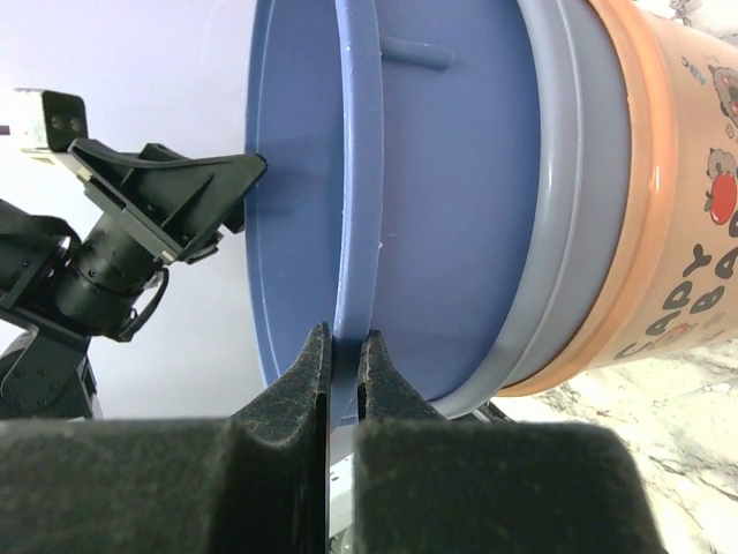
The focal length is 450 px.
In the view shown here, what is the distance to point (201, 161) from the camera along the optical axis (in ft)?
0.958

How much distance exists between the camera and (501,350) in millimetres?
171

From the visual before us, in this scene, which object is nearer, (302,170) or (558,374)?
(558,374)

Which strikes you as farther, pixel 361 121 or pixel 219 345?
pixel 219 345

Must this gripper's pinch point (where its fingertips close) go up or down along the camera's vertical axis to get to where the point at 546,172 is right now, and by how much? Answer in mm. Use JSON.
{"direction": "up", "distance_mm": 55}

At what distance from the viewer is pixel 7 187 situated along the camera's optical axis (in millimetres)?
508

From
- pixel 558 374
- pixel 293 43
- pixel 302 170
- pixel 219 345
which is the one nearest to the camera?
pixel 558 374

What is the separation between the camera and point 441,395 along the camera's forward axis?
0.175 meters

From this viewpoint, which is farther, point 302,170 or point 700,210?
point 302,170

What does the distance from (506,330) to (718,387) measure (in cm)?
30.5

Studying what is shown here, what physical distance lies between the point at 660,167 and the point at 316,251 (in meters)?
0.209

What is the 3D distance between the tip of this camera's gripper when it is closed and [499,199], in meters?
0.069

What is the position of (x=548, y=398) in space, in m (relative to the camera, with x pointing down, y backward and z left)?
(0.133, -0.507, -0.198)

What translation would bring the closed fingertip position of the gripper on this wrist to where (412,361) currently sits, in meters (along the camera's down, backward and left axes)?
(0.009, -0.011, -0.020)

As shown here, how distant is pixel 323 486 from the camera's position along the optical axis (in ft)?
0.256

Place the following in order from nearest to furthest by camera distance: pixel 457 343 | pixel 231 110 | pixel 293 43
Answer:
pixel 457 343
pixel 293 43
pixel 231 110

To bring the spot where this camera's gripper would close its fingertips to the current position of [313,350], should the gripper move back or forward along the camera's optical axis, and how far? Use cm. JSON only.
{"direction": "back", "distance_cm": 2.9}

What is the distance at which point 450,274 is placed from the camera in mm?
154

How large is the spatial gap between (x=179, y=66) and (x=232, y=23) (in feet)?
0.282

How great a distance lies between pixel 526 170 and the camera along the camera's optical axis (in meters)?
0.158

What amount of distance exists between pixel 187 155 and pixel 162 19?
15.7 centimetres

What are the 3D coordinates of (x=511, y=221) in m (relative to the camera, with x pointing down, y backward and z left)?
(-0.021, -0.159, -0.049)

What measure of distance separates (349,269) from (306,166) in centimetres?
21.2

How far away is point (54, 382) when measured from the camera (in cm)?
32.6

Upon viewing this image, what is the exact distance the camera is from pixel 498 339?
6.75 inches

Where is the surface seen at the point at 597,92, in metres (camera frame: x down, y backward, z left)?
(-0.064, -0.153, -0.077)

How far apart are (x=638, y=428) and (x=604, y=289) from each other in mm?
320
